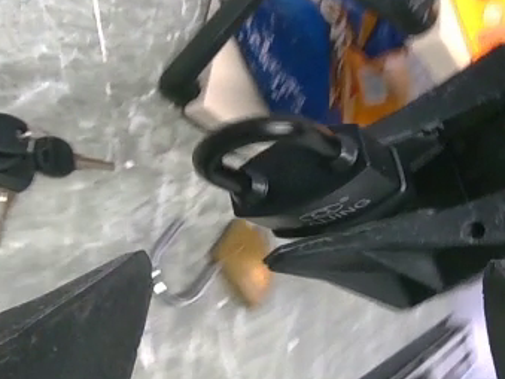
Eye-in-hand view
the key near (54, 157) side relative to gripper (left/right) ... Left.
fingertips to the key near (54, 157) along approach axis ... 176 millimetres.
